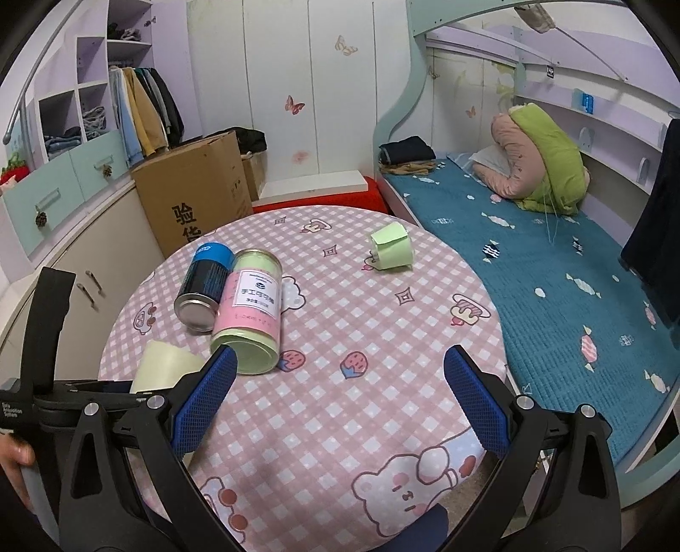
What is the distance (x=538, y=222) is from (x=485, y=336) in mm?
1135

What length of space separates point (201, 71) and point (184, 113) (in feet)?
0.979

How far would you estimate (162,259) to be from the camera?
110.6 cm

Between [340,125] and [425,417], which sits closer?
[425,417]

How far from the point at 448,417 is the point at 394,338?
104 millimetres

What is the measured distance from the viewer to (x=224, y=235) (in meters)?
0.479

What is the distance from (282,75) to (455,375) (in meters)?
1.731

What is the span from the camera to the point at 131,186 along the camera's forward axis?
847 mm

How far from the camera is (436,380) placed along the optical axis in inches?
8.83

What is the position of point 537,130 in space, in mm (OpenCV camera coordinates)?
(1045, -760, 935)

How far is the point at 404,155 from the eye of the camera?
1.389m

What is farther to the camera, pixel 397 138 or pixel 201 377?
pixel 397 138

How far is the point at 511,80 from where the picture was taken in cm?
123.9

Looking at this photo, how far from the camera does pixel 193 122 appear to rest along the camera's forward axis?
1258mm

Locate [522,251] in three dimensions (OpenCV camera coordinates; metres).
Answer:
(0.690, -0.083, 0.820)

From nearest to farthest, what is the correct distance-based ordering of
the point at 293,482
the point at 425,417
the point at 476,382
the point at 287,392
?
the point at 476,382
the point at 293,482
the point at 425,417
the point at 287,392

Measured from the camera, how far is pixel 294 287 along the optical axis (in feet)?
1.133

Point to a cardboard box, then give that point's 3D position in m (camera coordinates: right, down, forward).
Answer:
[196,191], at (-0.600, -0.341, 0.931)

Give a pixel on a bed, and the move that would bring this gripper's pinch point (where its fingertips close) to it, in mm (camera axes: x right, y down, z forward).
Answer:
(531,264), offset (682, -69, 629)
